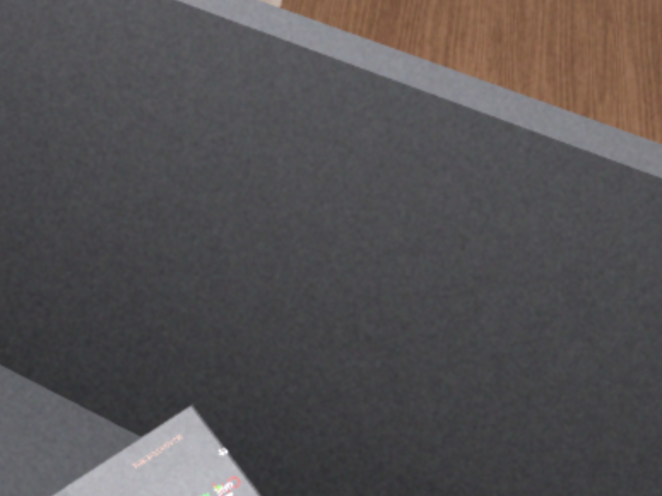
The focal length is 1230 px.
point (276, 430) range from camera ... 43.0 cm
point (585, 125) distance from lens ... 29.7 cm
further back: point (596, 55) or point (11, 389) ... point (596, 55)
distance from camera to point (74, 395) ... 48.1 cm
range to point (38, 257) ... 42.6 cm
